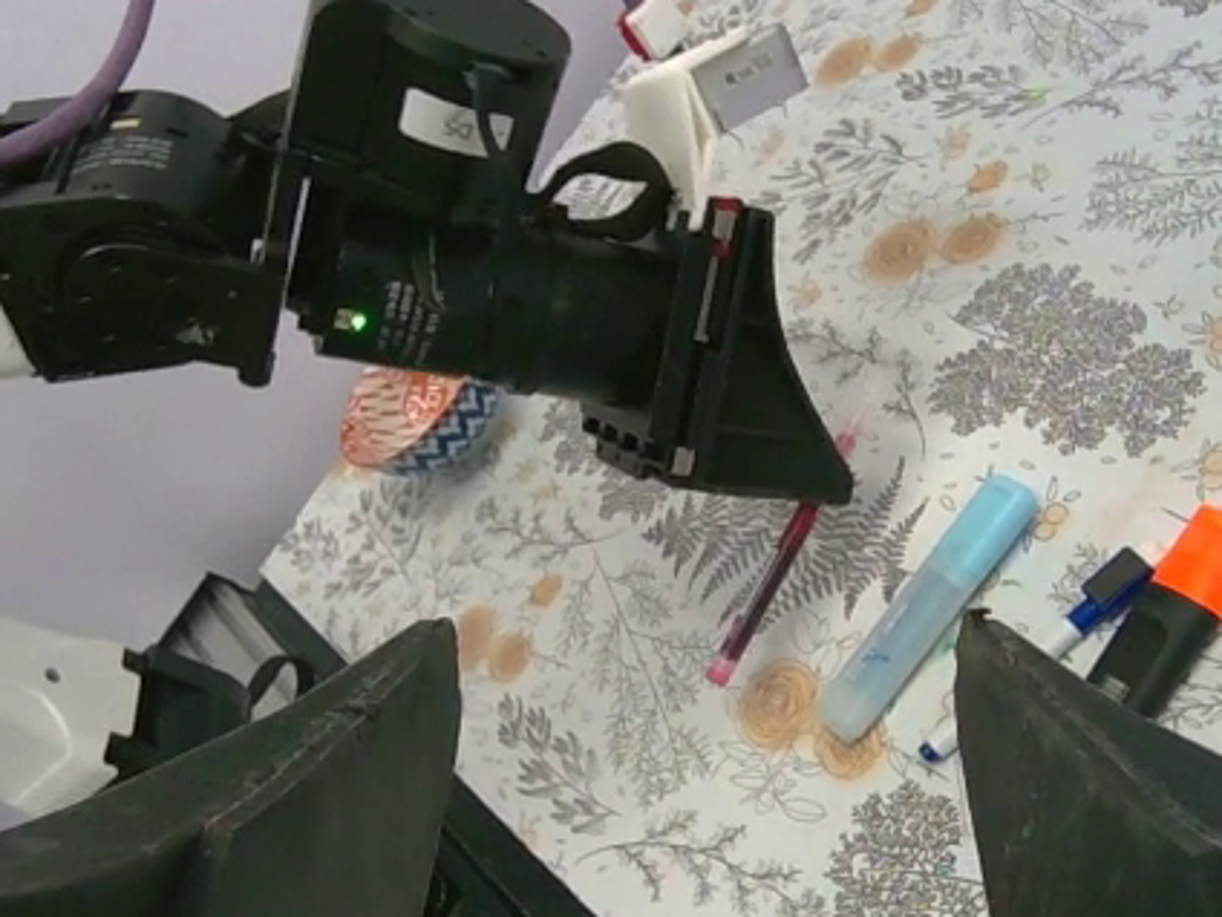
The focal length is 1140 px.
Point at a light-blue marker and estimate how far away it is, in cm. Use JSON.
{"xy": [1001, 508], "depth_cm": 42.7}
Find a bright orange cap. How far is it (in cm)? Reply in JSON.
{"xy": [1214, 560], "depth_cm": 37.0}
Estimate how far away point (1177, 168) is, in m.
0.483
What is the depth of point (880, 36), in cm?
67.0
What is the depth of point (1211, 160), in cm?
47.5
